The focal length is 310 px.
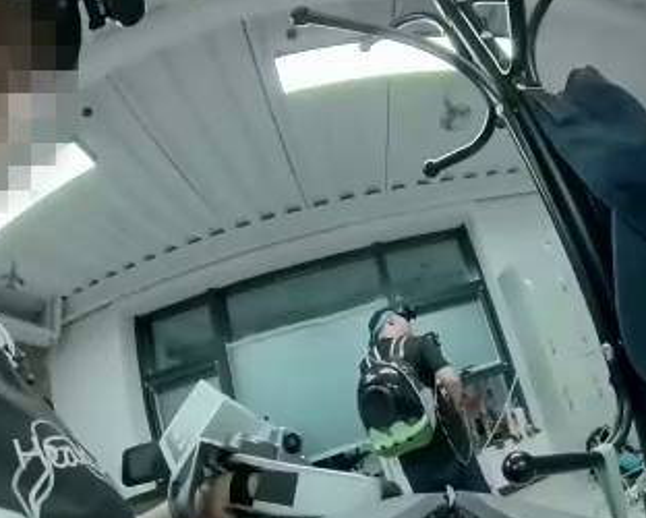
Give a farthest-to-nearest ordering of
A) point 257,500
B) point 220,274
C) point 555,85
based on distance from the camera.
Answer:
point 220,274 > point 555,85 > point 257,500

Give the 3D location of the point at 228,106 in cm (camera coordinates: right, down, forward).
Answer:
(-58.4, -88.8, 193.0)

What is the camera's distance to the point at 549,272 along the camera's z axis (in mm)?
2009

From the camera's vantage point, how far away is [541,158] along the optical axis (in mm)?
220

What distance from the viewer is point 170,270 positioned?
3.033 m

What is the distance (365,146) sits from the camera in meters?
2.391

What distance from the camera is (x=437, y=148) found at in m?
2.479

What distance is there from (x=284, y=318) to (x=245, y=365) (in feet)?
1.904

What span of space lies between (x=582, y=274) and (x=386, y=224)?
2814mm

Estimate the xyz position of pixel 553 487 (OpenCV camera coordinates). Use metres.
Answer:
(1.561, 1.643, 1.401)

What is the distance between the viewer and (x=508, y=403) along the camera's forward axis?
2.180 metres

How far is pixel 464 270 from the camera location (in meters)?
2.954

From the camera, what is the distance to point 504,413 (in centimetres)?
212.6

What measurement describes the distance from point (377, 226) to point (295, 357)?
4.678ft

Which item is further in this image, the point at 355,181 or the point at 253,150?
the point at 355,181

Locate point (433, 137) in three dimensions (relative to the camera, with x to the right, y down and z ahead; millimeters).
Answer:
(795, -983, 2364)

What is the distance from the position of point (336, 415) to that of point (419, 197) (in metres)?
2.144

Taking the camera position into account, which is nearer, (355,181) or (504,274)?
(504,274)

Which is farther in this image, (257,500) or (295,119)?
(295,119)

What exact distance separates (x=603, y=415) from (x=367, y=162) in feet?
9.064

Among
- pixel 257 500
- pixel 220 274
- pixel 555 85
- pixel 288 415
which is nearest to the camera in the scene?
pixel 257 500

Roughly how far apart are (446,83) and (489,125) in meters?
1.987

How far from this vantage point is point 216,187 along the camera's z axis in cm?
251.8
